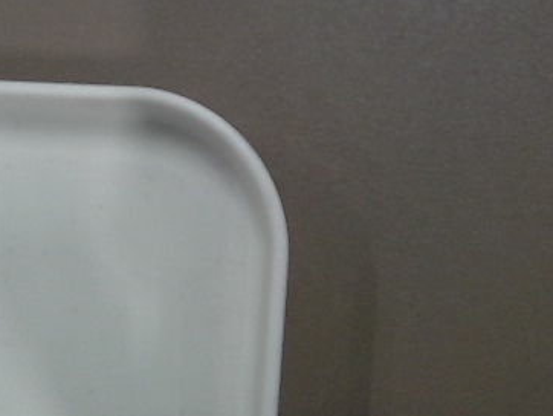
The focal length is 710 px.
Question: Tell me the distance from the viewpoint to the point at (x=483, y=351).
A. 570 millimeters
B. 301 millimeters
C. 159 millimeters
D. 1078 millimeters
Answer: C

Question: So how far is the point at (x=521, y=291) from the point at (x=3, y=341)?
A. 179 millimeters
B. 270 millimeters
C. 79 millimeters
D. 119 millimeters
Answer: D

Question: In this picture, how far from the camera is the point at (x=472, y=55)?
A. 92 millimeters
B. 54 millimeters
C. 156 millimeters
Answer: C

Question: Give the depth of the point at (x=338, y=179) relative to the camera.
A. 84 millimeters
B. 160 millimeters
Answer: B

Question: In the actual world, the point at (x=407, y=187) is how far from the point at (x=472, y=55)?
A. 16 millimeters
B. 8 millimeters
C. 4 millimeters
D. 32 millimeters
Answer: D

